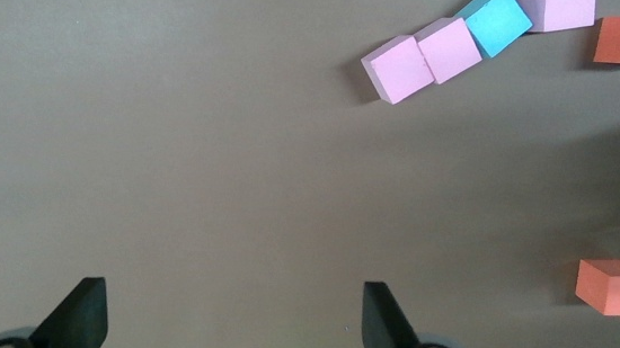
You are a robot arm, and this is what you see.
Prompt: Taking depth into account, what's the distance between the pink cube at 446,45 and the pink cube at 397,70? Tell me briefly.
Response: approx 0.065 metres

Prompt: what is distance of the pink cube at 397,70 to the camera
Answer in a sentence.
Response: Its depth is about 0.539 metres.

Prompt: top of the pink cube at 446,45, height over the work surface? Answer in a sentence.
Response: Its top is 0.063 metres up.

